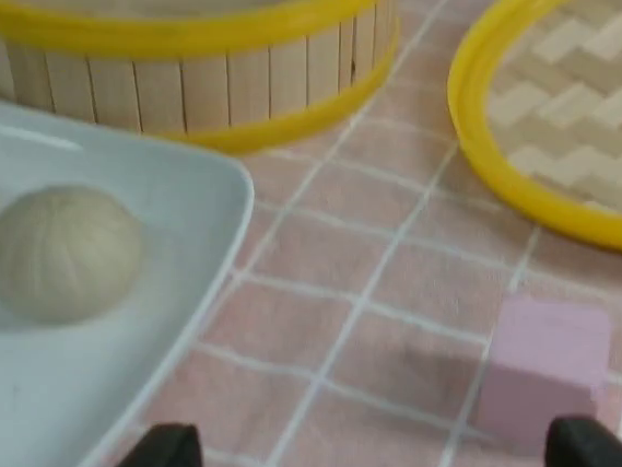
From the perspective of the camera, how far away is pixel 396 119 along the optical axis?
459mm

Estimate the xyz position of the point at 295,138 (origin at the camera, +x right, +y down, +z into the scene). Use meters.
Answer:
(-0.007, -0.043, 0.443)

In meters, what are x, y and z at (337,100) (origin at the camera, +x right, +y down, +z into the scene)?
(0.012, -0.061, 0.450)

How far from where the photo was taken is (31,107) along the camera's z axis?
0.431 m

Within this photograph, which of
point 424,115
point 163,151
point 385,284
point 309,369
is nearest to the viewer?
point 309,369

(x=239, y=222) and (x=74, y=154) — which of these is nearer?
(x=239, y=222)

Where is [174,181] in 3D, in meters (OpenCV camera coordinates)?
(-0.054, -0.021, 0.393)

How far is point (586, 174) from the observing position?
1.348 feet

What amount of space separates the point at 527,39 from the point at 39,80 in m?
0.230

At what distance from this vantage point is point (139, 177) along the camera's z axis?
40.0cm

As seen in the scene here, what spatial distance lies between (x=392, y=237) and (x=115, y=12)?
0.195 metres

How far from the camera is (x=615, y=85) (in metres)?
0.454

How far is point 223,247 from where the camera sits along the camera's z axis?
1.158 ft

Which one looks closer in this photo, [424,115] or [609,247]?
[609,247]

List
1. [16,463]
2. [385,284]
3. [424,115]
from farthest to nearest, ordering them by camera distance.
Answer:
1. [424,115]
2. [385,284]
3. [16,463]

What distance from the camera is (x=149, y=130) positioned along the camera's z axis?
1.386ft

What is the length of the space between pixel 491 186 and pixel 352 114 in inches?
3.31

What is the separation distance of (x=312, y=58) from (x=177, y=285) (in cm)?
12.7

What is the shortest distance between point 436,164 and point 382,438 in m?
0.156

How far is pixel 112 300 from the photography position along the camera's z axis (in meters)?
0.340

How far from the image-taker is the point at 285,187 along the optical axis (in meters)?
0.416

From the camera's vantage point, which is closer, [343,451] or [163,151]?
[343,451]

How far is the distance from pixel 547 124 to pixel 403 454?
7.69 inches
